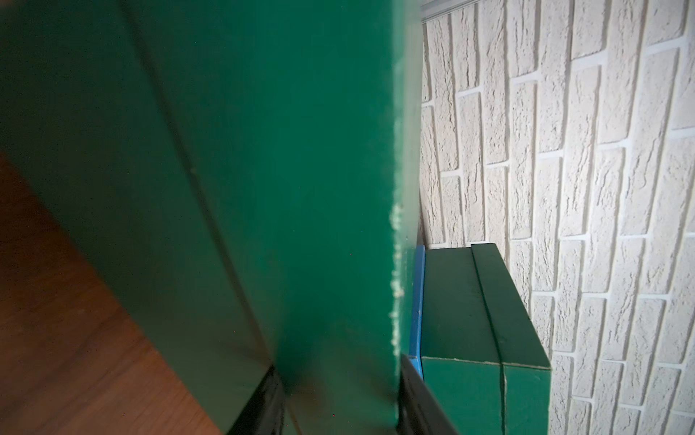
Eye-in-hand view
Is the green shoebox at pixel (x=486, y=364) right of the gripper or left of it?
right

image from the wrist: is it up or down to get on the green shoebox at pixel (x=486, y=364)
down

What is the depth gap between the gripper fingertips and the green shoebox at pixel (x=486, y=364), along the approach direction only? Use centimeters. Number only.
9.1

